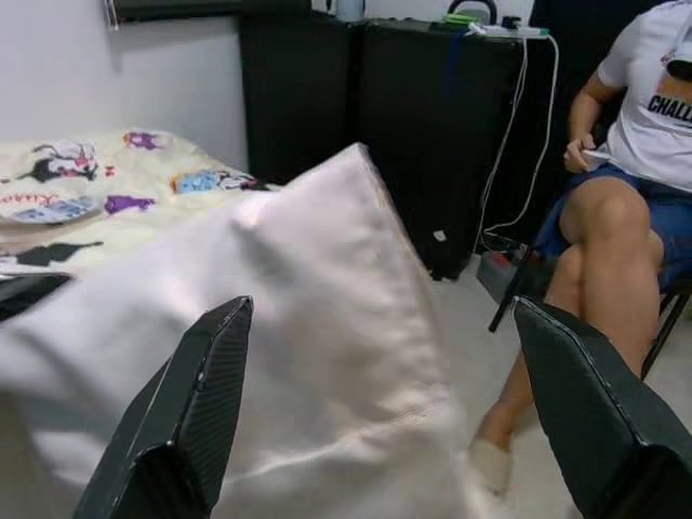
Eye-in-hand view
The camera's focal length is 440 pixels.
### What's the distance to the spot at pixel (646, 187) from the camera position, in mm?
1018

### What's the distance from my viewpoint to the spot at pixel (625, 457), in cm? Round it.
7

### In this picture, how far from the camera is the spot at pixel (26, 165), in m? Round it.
1.04

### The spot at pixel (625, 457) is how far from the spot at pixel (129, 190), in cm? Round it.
110

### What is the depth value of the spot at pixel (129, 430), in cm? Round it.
7

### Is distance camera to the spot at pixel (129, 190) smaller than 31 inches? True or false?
False

